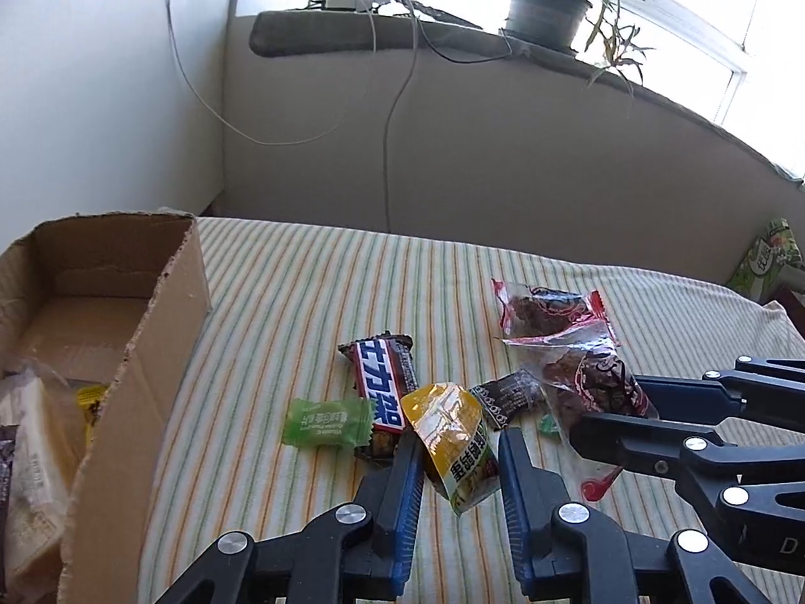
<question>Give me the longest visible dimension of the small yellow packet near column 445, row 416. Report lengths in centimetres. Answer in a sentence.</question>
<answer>Taking its longest dimension, the small yellow packet near column 445, row 416 measures about 3.9 centimetres.</answer>
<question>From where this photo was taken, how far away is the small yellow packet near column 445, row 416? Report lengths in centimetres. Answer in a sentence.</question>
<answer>The small yellow packet near column 445, row 416 sits 11.4 centimetres from the camera.</answer>
